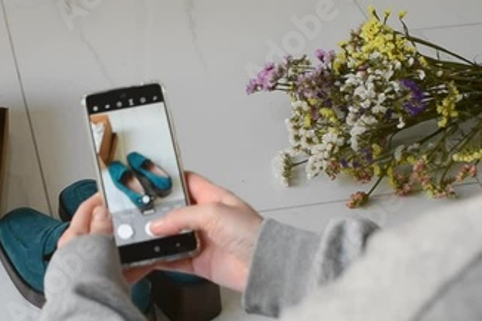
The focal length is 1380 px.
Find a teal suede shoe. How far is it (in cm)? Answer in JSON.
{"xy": [164, 283], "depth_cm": 156.7}
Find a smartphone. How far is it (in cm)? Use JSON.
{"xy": [139, 170], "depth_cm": 138.4}
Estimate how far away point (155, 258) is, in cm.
135.7
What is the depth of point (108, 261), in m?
1.237
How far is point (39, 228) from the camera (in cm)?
162.3
